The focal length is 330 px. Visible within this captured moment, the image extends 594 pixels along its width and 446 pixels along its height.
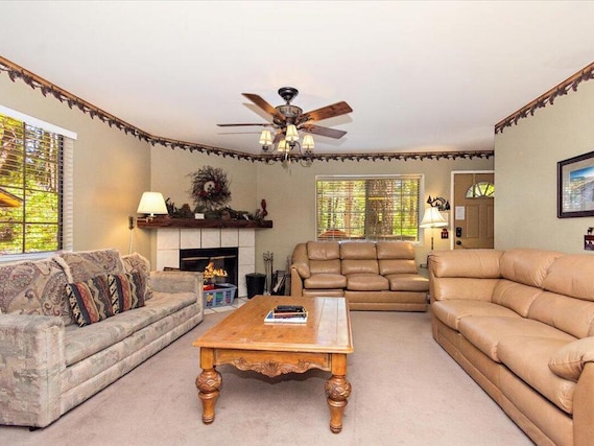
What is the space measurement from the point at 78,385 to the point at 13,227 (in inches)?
59.6

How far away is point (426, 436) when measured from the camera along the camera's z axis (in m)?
1.81

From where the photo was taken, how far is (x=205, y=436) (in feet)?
6.00

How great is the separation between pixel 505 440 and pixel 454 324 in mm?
1007

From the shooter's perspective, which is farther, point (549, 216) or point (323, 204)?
point (323, 204)

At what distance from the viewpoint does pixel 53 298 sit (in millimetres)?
2479

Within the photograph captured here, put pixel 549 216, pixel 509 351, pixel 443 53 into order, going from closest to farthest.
pixel 509 351 → pixel 443 53 → pixel 549 216

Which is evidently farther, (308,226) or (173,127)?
(308,226)

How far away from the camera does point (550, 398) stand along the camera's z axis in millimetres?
1541

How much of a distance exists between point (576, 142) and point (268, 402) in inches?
125

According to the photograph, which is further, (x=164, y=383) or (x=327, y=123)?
(x=327, y=123)

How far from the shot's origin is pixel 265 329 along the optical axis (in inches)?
87.4

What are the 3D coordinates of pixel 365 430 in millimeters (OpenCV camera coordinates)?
(389, 1168, 1862)

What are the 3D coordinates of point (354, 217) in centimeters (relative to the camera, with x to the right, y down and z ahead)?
(101, -9, 579)

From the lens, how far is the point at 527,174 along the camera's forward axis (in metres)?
3.43

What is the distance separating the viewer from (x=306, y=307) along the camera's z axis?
2.91 meters

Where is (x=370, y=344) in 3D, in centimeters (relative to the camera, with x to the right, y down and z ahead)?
(72, 118, 324)

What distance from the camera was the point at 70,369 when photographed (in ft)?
6.74

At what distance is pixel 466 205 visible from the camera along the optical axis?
545 centimetres

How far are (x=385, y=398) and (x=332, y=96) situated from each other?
2.59 m

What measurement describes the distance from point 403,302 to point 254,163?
133 inches

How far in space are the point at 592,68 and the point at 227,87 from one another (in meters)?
2.96

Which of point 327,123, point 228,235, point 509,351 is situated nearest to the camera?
point 509,351
